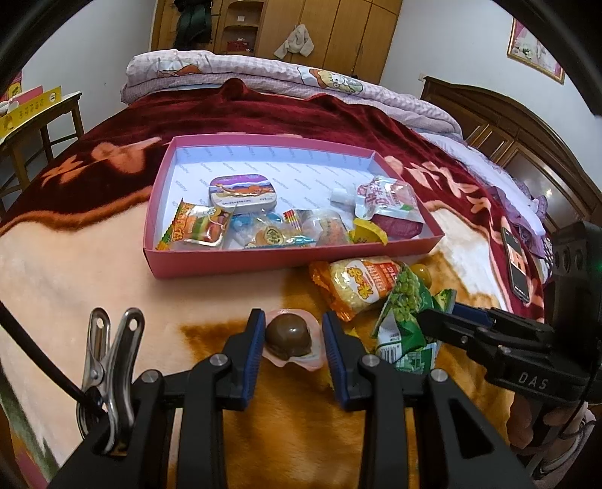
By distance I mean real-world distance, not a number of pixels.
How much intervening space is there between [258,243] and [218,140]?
16.3 centimetres

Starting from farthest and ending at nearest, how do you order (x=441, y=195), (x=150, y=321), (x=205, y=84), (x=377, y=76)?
(x=377, y=76)
(x=205, y=84)
(x=441, y=195)
(x=150, y=321)

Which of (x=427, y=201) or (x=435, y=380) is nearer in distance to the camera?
(x=435, y=380)

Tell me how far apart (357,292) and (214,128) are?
0.35 m

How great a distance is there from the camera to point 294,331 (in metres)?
0.12

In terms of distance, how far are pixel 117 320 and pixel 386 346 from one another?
0.18 metres

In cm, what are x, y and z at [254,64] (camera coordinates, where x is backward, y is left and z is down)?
(-71.2, 15.5, -81.4)

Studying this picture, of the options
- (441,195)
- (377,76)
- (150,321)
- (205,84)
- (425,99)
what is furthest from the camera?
(377,76)

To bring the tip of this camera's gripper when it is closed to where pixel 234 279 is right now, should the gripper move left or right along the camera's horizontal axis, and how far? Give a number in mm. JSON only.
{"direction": "left", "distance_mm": 41}

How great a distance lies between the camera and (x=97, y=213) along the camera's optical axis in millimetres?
171

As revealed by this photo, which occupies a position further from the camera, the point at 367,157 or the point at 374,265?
the point at 367,157

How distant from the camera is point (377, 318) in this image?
168 mm

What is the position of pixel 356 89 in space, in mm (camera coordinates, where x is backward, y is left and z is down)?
(-878, -322, -824)

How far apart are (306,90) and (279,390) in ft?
3.59

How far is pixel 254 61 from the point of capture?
71.2cm

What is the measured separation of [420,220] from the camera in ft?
0.66

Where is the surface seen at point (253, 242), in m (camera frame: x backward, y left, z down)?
(-0.161, 0.026, -0.010)

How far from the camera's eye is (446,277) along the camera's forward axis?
0.719 ft

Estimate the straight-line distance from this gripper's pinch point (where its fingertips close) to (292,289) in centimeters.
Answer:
4.1

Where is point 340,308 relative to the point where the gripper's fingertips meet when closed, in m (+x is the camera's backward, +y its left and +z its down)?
(-0.019, -0.033, 0.000)

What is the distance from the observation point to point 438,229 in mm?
220

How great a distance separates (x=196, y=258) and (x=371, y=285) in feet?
0.40

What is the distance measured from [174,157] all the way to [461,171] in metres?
0.72

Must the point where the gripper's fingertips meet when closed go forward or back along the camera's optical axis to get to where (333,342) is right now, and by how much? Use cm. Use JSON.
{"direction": "back", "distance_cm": 3.9}

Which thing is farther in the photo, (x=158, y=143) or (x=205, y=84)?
(x=205, y=84)

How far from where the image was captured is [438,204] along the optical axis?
0.33 m

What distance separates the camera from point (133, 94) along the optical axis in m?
0.64
